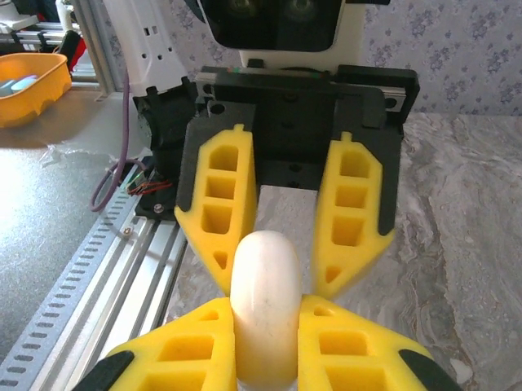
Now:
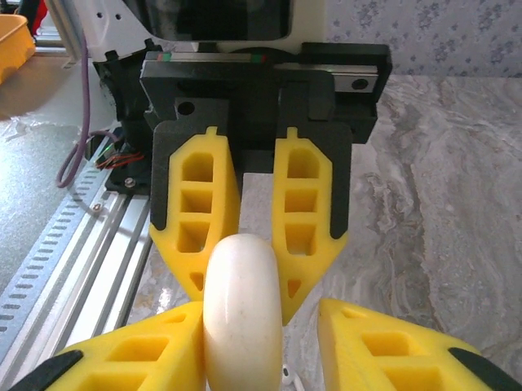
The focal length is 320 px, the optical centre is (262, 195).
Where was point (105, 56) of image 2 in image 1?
[146, 91]
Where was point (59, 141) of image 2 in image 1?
[91, 168]
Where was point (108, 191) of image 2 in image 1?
[137, 216]
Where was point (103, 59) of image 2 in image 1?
[144, 93]
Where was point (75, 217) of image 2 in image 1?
[106, 240]
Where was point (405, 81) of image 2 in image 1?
[419, 118]
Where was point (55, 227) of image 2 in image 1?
[87, 249]
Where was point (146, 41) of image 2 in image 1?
[182, 78]
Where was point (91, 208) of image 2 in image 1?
[122, 232]
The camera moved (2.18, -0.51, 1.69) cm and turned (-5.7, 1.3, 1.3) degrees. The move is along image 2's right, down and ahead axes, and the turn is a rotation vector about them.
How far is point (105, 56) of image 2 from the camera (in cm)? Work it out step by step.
Match in image 1: (146, 91)
Lens distortion: small
Without the rotation = (146, 91) rotated by (5.7, -1.3, -1.3) degrees = (130, 56)
Disparity in x = 130 - 105 = 25 px
Pixels from centre = 130 - 262 = -132 px
Depth = (focal length · move right - pixels from centre · move ahead) / disparity = (320 · 2.18 - (-132) · 1.69) / 25 = (697.6 - (-223.08)) / 25 = 920.68 / 25 = 36.8 cm
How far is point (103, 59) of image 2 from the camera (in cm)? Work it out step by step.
Match in image 1: (144, 93)
Lens distortion: small
Without the rotation = (144, 93) rotated by (5.7, -1.3, -1.3) degrees = (128, 59)
Disparity in x = 128 - 103 = 25 px
Pixels from centre = 128 - 262 = -134 px
Depth = (focal length · move right - pixels from centre · move ahead) / disparity = (320 · 2.18 - (-134) · 1.69) / 25 = (697.6 - (-226.46)) / 25 = 924.06 / 25 = 37.0 cm
